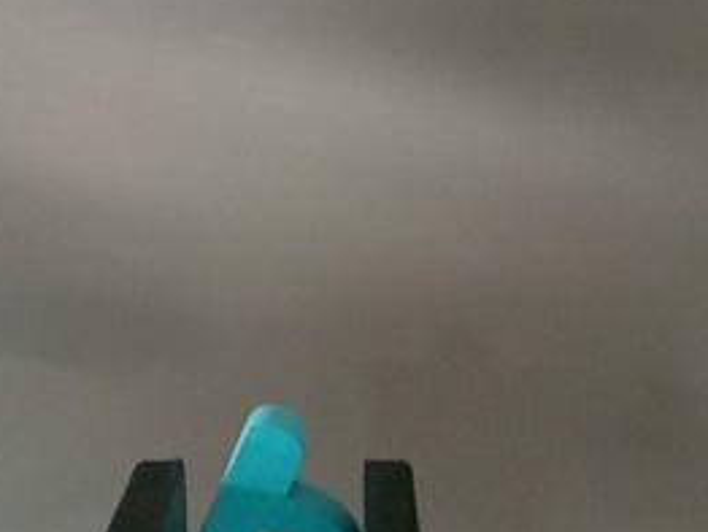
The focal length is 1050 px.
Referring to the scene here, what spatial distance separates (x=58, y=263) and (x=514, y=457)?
0.340 ft

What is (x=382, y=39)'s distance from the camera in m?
0.190

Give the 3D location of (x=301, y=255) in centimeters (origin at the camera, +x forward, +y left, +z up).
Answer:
(21.2, 1.1, 0.3)

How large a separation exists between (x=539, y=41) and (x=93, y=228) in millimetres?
99

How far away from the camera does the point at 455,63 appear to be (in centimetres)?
18.9

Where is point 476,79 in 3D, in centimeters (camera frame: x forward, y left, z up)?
(19.0, -2.2, 3.4)

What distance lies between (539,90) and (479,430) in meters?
0.073

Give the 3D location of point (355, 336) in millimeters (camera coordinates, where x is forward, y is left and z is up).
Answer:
(217, 0, -14)

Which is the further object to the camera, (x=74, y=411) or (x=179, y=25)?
(x=74, y=411)

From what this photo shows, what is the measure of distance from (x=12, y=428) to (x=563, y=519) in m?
0.124

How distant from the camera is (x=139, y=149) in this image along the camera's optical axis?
0.686 feet

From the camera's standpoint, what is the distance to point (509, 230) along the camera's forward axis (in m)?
0.201

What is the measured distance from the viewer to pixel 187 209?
8.37 inches

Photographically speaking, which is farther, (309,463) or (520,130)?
(309,463)

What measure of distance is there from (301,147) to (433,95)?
2.8 cm

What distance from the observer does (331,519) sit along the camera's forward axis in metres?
0.150

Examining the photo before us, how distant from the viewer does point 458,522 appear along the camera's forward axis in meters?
0.231

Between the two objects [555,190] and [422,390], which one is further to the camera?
[422,390]

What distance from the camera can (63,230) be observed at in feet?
0.723

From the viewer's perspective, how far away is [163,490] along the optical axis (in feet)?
0.509

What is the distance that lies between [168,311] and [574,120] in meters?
0.093
